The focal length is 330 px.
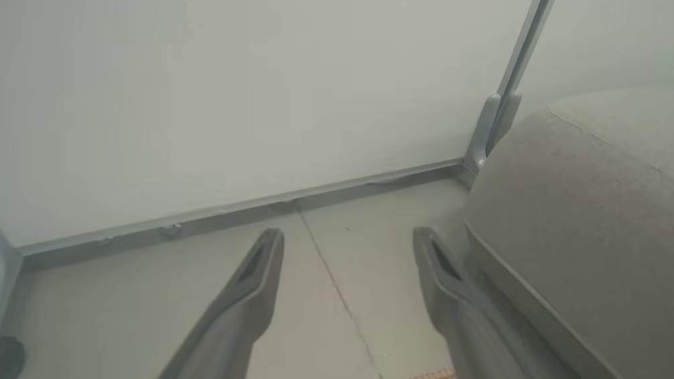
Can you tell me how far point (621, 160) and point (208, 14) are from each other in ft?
1.735

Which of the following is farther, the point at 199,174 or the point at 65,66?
the point at 199,174

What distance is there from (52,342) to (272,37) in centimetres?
55.3

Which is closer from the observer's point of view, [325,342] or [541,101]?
[325,342]

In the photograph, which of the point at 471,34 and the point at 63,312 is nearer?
the point at 63,312

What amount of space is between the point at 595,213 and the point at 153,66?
579mm

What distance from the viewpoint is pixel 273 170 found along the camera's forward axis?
0.621 meters

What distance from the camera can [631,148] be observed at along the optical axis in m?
0.348

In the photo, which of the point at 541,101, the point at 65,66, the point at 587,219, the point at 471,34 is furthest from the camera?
the point at 541,101

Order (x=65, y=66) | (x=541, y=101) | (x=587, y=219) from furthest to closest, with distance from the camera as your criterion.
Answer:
(x=541, y=101)
(x=65, y=66)
(x=587, y=219)

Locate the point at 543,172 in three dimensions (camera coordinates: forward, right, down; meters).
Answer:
(0.417, 0.273, -0.023)

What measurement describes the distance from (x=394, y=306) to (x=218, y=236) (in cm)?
37.2

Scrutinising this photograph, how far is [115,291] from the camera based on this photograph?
0.546m

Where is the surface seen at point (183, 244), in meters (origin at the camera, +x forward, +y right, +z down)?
(0.640, -0.297, 0.108)

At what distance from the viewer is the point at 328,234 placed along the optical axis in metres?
0.690

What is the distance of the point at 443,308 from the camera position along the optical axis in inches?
2.88

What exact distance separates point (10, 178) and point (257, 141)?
34.1cm

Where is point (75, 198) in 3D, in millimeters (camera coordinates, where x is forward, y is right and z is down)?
(499, -395, 14)

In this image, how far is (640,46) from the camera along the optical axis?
0.844 m

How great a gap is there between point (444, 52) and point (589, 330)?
51.6cm

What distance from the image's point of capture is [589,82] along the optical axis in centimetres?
86.1

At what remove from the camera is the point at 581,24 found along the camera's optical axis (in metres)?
0.720

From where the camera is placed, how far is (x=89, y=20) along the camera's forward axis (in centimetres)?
38.9
